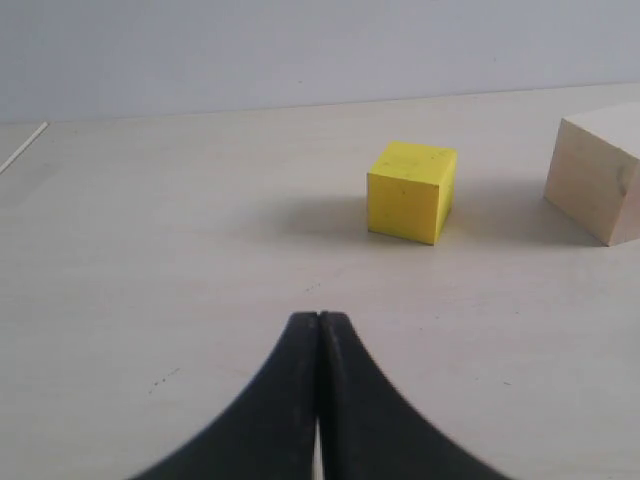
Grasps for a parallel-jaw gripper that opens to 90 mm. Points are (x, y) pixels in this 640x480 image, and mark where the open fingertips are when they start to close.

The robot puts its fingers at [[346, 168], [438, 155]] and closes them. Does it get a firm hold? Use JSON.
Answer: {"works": false, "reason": "slips"}

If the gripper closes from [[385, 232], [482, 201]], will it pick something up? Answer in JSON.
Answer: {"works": false, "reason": "slips"}

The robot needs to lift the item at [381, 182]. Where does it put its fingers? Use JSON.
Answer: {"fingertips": [[361, 200], [462, 184]]}

